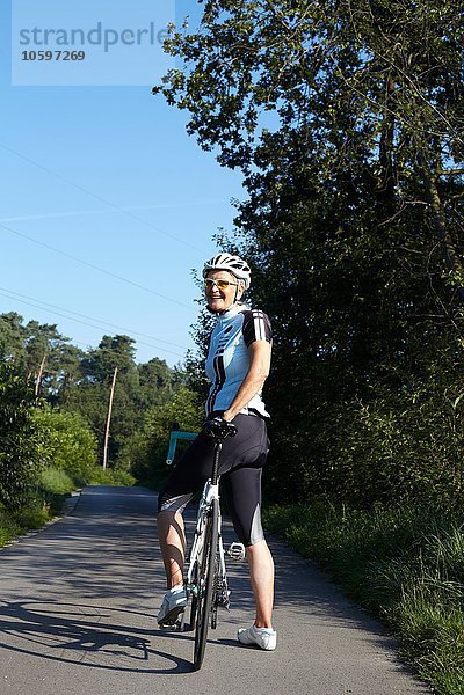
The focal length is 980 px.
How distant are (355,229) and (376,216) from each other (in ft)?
2.00

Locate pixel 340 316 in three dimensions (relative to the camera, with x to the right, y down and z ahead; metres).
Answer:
(1.87, -0.53, 16.86)

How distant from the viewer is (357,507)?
1448 centimetres

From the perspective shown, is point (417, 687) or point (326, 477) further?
point (326, 477)

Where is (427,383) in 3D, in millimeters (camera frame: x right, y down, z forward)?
(2615, 489, 13055)

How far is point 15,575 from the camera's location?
8.54 meters

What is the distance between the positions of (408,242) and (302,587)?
26.3 feet

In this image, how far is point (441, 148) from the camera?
528 inches

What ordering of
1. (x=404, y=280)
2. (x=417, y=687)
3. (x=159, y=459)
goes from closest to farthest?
(x=417, y=687) < (x=404, y=280) < (x=159, y=459)

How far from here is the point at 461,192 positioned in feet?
48.6

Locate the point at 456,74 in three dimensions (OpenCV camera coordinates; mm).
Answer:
(3283, -3995, 14273)

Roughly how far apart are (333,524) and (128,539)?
3328mm

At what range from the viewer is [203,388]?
83.0ft

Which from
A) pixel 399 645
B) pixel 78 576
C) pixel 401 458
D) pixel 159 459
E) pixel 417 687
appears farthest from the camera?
pixel 159 459

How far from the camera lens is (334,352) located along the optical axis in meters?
17.6

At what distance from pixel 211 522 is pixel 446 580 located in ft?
7.22

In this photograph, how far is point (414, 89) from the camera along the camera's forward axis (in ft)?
41.0

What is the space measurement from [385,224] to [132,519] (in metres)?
7.74

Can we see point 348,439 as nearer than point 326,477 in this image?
Yes

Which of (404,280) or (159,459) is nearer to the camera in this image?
(404,280)

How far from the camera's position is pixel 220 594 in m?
5.37

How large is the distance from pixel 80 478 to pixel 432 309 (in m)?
39.2

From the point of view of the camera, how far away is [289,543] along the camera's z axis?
12234 millimetres
